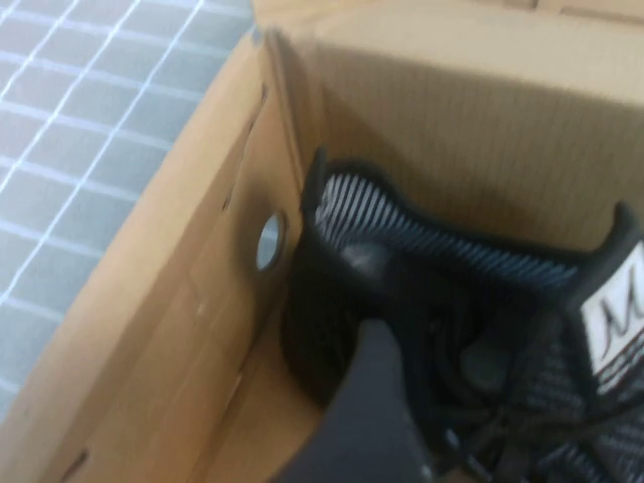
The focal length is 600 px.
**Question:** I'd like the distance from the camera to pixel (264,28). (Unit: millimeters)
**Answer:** About 217 millimeters.

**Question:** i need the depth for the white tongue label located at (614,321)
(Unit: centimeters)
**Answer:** About 15.7 centimeters.

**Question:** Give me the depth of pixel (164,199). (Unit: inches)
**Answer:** About 7.4 inches.

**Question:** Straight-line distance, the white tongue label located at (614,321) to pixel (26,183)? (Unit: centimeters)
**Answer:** About 32.6 centimeters.

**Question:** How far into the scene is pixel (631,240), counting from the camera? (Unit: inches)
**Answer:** About 6.1 inches.

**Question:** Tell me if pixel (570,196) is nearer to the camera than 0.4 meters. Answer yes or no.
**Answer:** Yes.

